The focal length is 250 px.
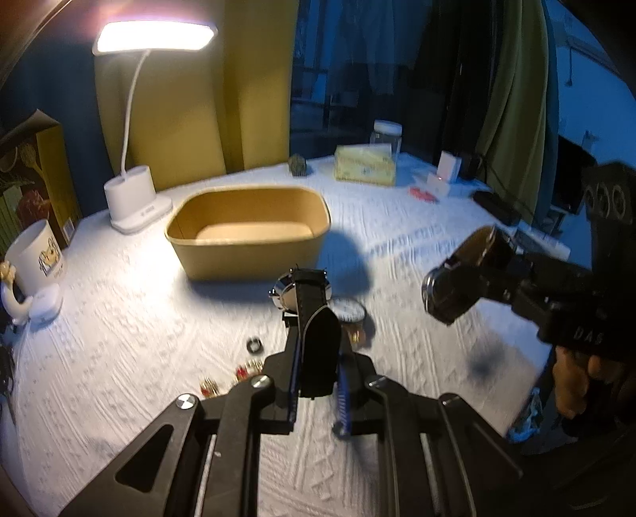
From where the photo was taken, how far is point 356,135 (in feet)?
3.273

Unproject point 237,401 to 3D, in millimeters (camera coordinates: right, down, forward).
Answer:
(-25, 42, 68)

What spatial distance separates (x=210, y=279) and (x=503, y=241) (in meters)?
0.254

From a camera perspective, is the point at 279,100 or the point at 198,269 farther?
the point at 279,100

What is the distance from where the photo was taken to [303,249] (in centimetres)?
21.6

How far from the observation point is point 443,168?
0.448 m

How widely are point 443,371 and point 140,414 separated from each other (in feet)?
0.822

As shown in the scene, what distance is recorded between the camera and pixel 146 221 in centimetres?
30.4

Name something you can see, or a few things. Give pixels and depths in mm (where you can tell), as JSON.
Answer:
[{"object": "silver-cased watch", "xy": [296, 294], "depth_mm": 132}, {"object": "white-faced watch", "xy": [349, 310], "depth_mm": 211}, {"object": "tan box", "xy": [247, 235]}, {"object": "mug", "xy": [36, 255]}, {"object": "gold bracelet", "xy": [356, 334]}, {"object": "printed carton", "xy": [36, 179]}]

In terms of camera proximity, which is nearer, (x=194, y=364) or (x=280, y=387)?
(x=280, y=387)

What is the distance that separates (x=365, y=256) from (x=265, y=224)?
0.133 m

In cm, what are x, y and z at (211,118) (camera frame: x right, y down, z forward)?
(-19.5, -28.9, 36.6)

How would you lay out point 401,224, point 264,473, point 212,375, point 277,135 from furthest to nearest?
point 277,135 → point 401,224 → point 212,375 → point 264,473

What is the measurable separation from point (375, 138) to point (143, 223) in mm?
493

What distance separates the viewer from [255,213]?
0.302m

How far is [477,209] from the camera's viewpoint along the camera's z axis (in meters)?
0.425

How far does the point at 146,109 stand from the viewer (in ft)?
0.916

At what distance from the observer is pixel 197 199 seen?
26.7 centimetres
